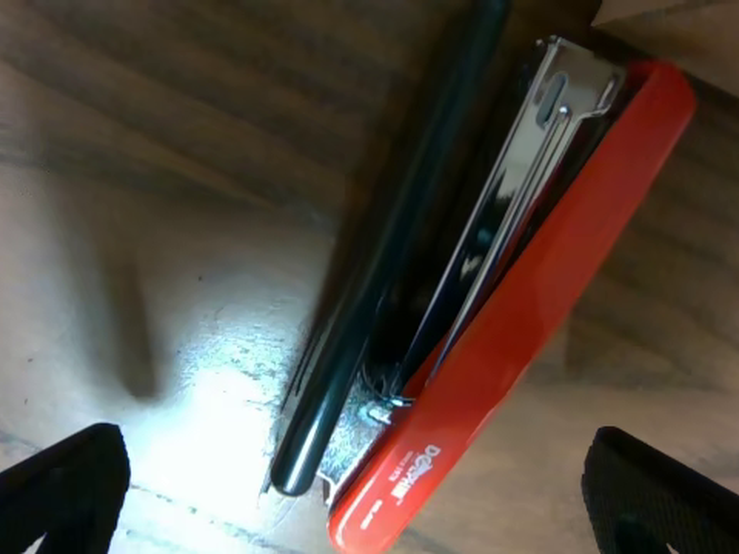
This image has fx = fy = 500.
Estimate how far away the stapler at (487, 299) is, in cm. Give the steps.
Real size ≈ 3.5 cm
Endpoints: (369, 241), (553, 331)
Size in pixels = √((553 − 369)² + (331 − 241)²) = 205 px
Depth = focal length × real size ÷ size in pixels = 500 × 3.5 ÷ 205 = 8.5 cm
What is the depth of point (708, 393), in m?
0.12
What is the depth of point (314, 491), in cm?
11.9
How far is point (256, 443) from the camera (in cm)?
11.3
